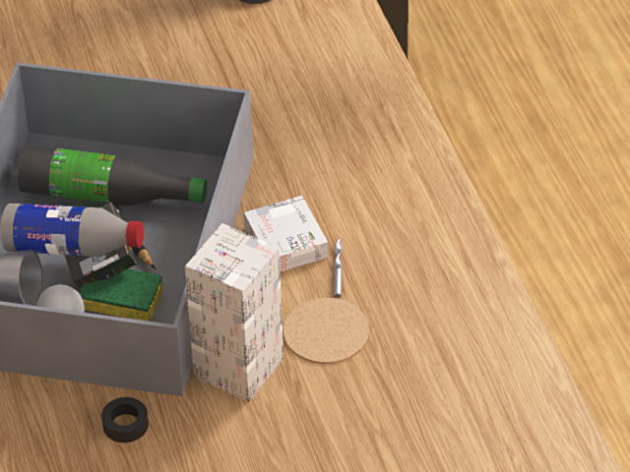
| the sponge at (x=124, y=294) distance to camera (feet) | 10.1 |
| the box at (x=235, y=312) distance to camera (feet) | 9.4 |
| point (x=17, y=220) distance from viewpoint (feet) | 9.9 |
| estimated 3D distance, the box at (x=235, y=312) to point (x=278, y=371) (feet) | 0.5 |
